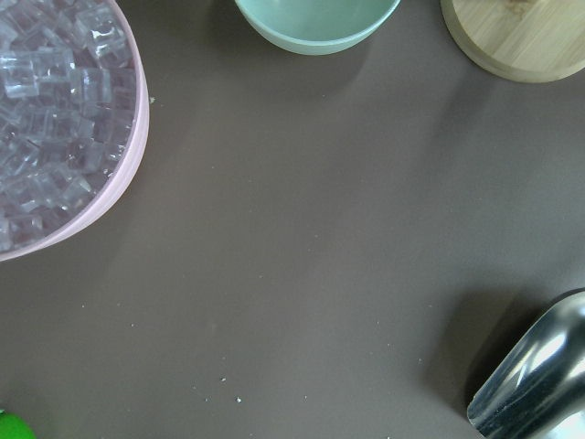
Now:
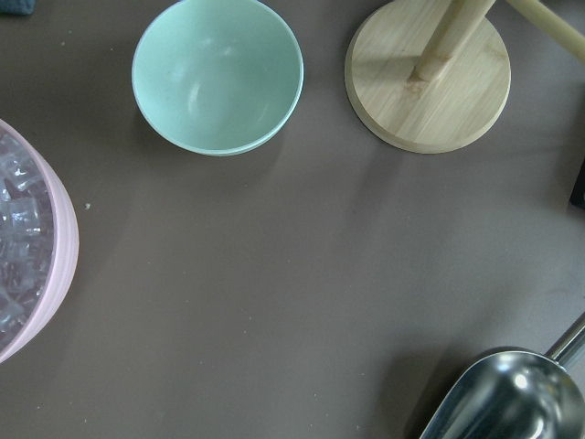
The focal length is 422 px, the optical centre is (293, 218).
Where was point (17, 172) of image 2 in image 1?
[97, 32]
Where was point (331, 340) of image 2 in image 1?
[400, 268]
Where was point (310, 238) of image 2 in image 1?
[388, 158]
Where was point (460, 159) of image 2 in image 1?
[555, 92]
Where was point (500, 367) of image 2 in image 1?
[581, 310]
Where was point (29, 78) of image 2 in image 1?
out of view
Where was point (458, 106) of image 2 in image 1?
[562, 33]
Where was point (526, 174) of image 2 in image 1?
out of view
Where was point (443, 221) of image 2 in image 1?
[532, 156]
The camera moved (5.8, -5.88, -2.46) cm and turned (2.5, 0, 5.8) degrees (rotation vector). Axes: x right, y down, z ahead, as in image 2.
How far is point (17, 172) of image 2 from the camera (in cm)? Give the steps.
In image 1: (97, 32)
Lens distortion: small
Without the rotation = (97, 32) rotated by (-2.5, 0, -5.8) degrees = (84, 74)
Disparity in y = 74 - 172 = -98 px
Pixels from centre = 74 - 218 = -144 px
Depth = (focal length * move down - pixels from centre * move ahead) / disparity = (422 * (-5.88) - (-144) * (-2.46)) / (-98) = (-2481.36 - 354.24) / (-98) = -2835.6 / (-98) = 28.9 cm
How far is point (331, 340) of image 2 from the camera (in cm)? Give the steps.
In image 1: (400, 268)
Lens distortion: small
Without the rotation = (400, 268) rotated by (-2.5, 0, -5.8) degrees = (406, 276)
Disparity in x = 406 - 331 = 75 px
Pixels from centre = 406 - 293 = 113 px
Depth = (focal length * move right - pixels from centre * move ahead) / disparity = (422 * 5.8 - 113 * (-2.46)) / 75 = (2447.6 - (-277.98)) / 75 = 2725.58 / 75 = 36.3 cm
